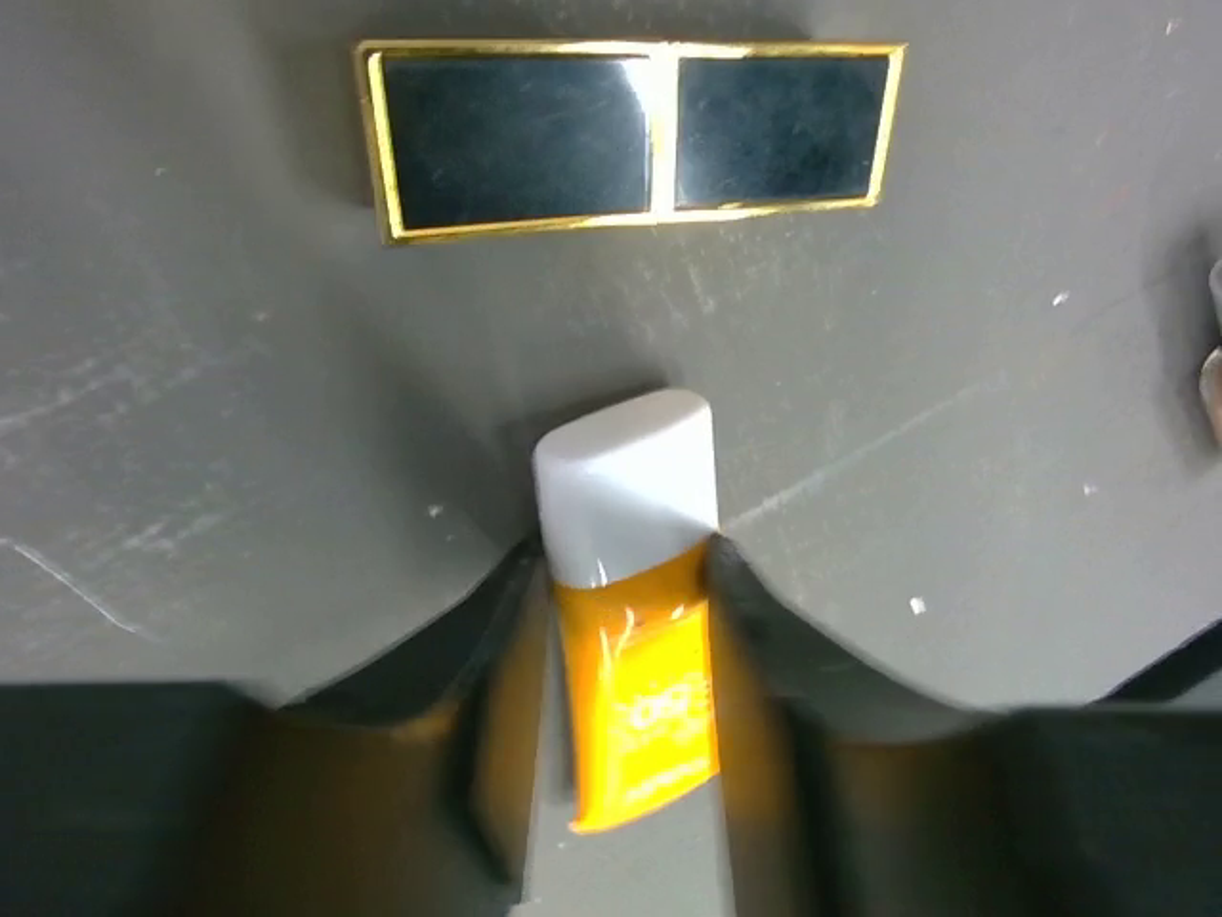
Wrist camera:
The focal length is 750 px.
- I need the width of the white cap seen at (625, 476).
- approx. 33 mm
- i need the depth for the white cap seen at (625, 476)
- approx. 127 mm
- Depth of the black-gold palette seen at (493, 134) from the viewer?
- approx. 88 mm
